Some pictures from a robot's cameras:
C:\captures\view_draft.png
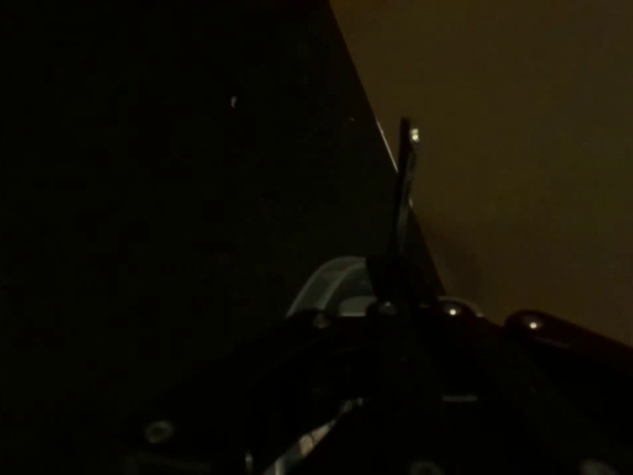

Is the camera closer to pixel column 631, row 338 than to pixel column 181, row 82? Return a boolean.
False

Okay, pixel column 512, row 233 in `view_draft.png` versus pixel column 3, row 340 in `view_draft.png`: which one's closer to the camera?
pixel column 3, row 340 in `view_draft.png`

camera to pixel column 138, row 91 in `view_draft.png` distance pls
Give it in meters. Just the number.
0.297

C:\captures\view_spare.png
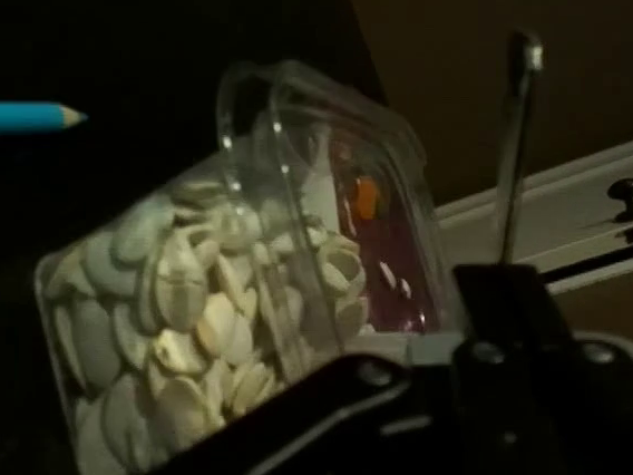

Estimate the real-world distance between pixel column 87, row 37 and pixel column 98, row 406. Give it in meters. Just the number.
0.115

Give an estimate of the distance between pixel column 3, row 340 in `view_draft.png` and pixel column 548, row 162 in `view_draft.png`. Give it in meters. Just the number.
0.413

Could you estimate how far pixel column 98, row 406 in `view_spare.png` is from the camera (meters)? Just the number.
0.167

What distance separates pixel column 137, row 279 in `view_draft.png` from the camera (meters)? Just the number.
0.243

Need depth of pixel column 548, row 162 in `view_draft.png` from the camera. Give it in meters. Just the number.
0.423

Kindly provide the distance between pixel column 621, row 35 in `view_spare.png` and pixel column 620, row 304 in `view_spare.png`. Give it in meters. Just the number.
0.519

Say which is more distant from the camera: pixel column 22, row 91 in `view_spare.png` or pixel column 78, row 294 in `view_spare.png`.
pixel column 22, row 91 in `view_spare.png`

